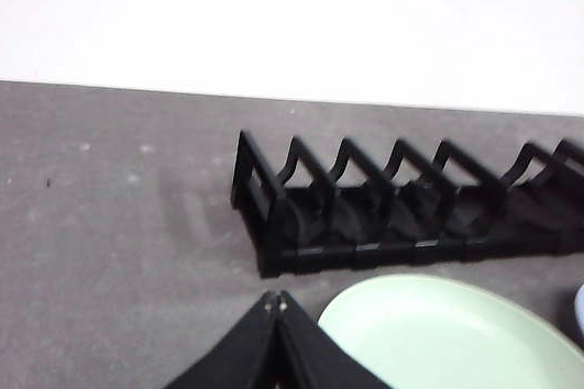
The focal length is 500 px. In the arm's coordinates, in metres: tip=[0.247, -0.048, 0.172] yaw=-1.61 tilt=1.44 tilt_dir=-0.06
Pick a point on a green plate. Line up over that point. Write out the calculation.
Green plate: pixel (454, 351)
Where the gripper would land: below the picture
Error right in the picture ≈ 0.157 m
Error up in the picture ≈ 0.168 m
Picture right, in the arm's axes = (cos(yaw), sin(yaw)) = (cos(-1.61), sin(-1.61)) = (-0.039, -0.999)
Picture up, in the arm's axes = (-sin(yaw), cos(yaw)) = (0.999, -0.039)
Move = error right * picture right + error up * picture up = 0.157 * (-0.039, -0.999) + 0.168 * (0.999, -0.039) = (0.162, -0.163) m
New position = tip + move = (0.247, -0.048) + (0.162, -0.163) = (0.409, -0.211) m
Distance to move = sqrt(0.162^2 + (-0.163)^2) = 0.230 m
Lined up already (within 0.02 m)? 0.230 >= 0.02, so no
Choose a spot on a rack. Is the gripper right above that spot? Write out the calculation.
Rack: pixel (421, 208)
Where the gripper would land: below the picture
Error right in the picture ≈ 0.165 m
Error up in the picture ≈ 0.331 m
Picture right, in the arm's axes = (cos(yaw), sin(yaw)) = (cos(-1.61), sin(-1.61)) = (-0.039, -0.999)
Picture up, in the arm's axes = (-sin(yaw), cos(yaw)) = (0.999, -0.039)
Move = error right * picture right + error up * picture up = 0.165 * (-0.039, -0.999) + 0.331 * (0.999, -0.039) = (0.324, -0.178) m
New position = tip + move = (0.247, -0.048) + (0.324, -0.178) = (0.571, -0.226) m
Distance to move = sqrt(0.324^2 + (-0.178)^2) = 0.370 m
Lined up (within 0.02 m)? 0.370 >= 0.02, so no
